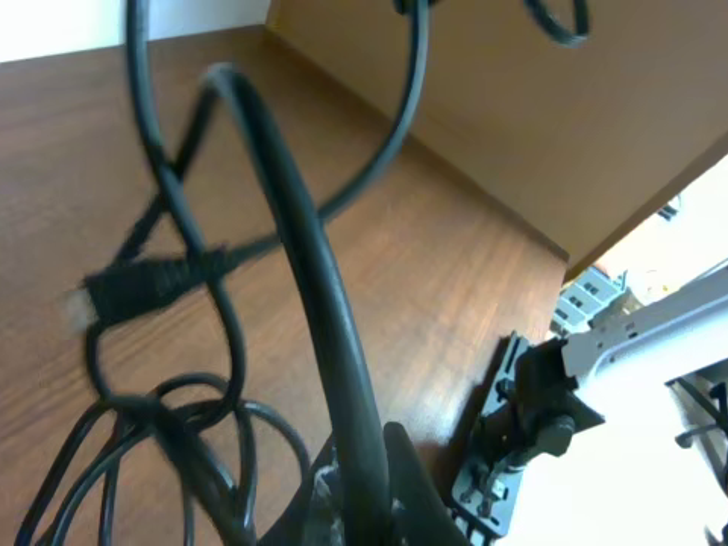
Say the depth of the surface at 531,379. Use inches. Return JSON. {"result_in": 18.6}
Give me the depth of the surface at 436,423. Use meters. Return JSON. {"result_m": 0.568}
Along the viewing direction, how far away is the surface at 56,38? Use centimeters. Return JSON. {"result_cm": 68.3}
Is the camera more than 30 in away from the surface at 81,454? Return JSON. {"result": false}
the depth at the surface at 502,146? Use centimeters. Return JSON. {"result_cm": 94.8}
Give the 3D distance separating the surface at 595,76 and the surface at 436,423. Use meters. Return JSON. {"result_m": 0.638}
